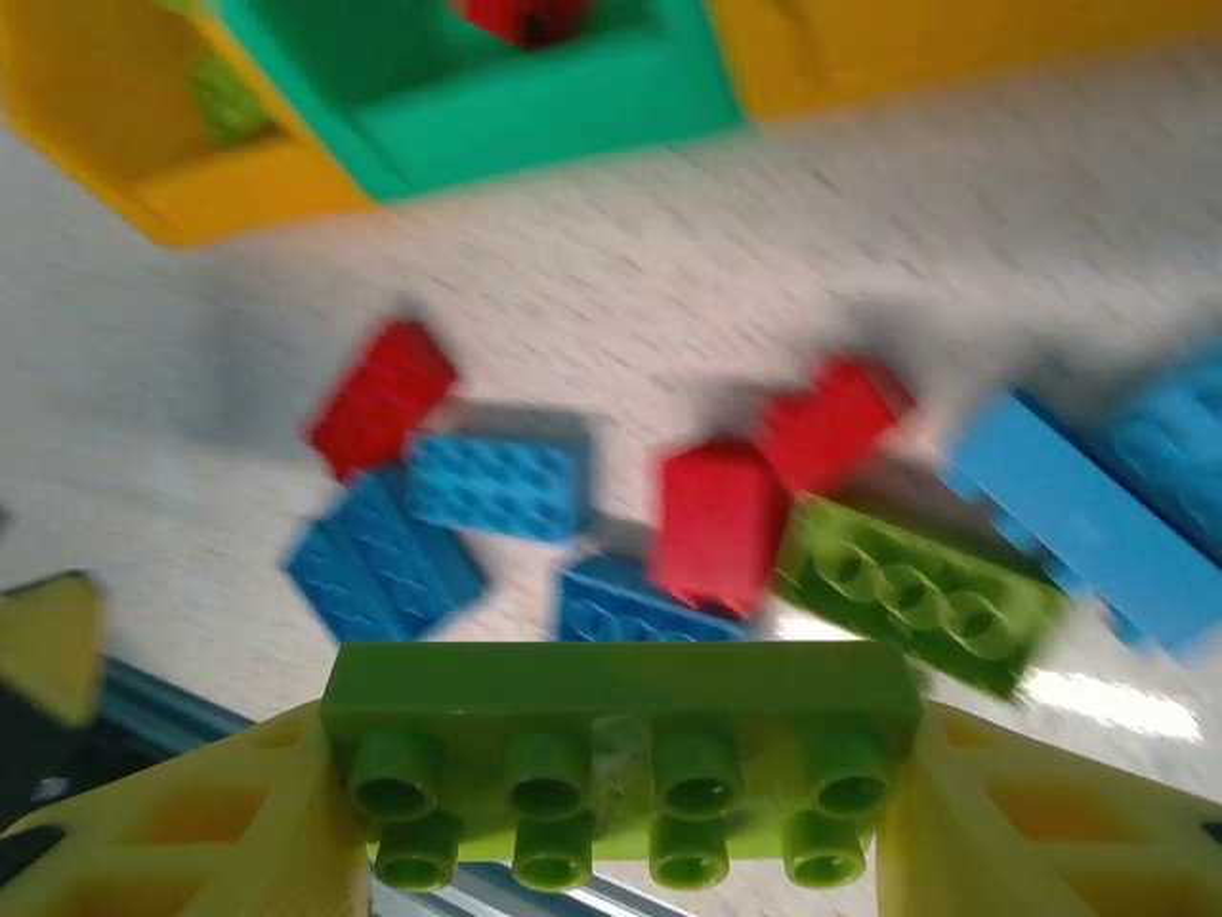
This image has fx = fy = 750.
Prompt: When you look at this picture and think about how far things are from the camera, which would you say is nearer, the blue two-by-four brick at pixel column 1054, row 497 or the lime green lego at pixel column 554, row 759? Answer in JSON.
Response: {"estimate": "lime green lego"}

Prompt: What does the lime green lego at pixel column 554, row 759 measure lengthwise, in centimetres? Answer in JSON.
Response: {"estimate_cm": 5.9}

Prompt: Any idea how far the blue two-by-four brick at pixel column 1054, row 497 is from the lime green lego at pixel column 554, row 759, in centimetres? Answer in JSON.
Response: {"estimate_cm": 13.1}

